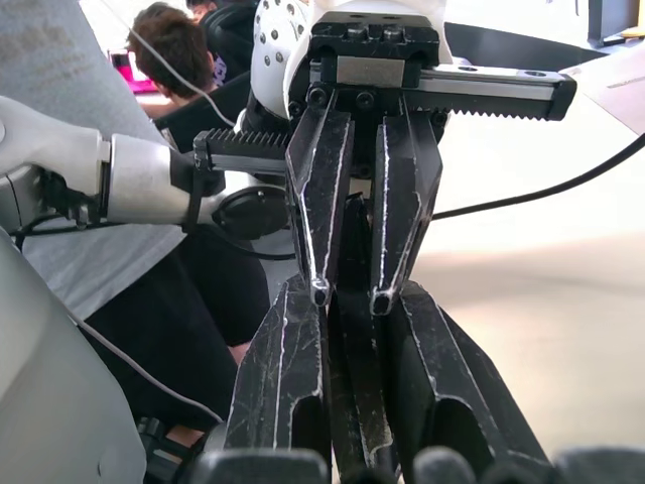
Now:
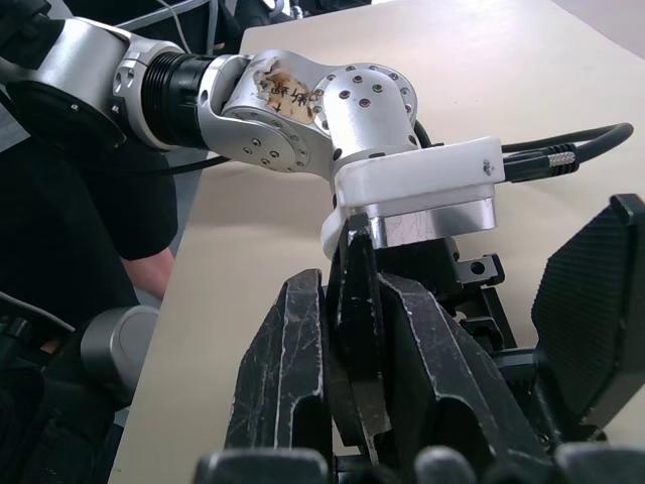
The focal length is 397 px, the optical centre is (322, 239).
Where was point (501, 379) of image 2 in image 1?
on the gripper
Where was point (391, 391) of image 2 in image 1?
on the gripper
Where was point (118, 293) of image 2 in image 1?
[224, 386]
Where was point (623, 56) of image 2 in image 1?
out of view
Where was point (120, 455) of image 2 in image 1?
out of view
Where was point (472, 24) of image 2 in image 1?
[523, 154]
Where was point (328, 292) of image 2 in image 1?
on the gripper
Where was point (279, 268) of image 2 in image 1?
hidden
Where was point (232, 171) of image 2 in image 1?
hidden
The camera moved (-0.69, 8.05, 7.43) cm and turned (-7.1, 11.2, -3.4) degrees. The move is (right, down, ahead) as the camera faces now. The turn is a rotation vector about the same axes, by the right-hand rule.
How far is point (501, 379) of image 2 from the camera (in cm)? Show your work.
Match in image 1: it moves with the camera, so can't triangulate
Depth by eye ~ 6.4 cm
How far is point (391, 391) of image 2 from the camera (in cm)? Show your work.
Match in image 1: it moves with the camera, so can't triangulate
Depth by eye ~ 7.7 cm
